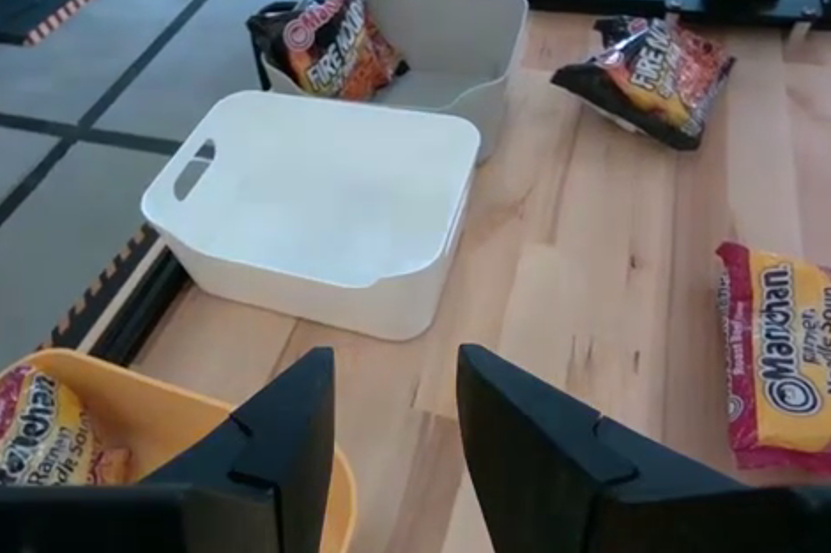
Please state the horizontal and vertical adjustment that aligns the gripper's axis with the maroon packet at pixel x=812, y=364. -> 23.7 centimetres right, then 9.1 centimetres down
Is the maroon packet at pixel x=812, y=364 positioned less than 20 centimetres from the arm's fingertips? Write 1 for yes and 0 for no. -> 0
